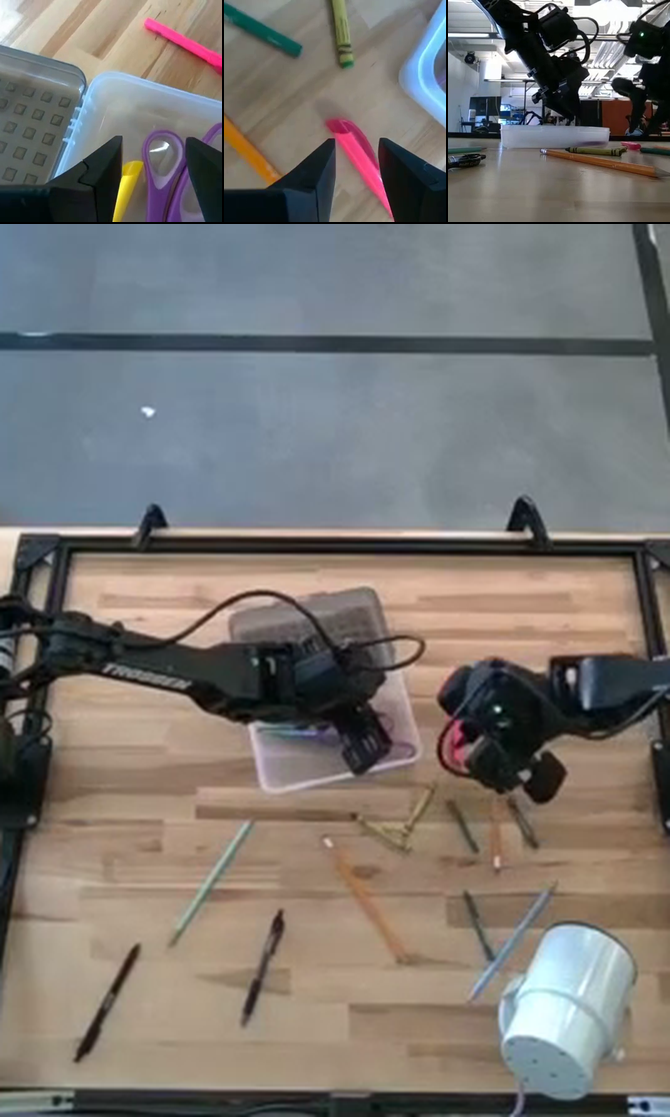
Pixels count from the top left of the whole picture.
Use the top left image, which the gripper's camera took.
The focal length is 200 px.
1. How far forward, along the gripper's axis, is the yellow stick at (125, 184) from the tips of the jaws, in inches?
0.7 inches ahead.
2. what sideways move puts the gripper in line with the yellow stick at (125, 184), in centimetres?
Around 2.0 centimetres to the left.
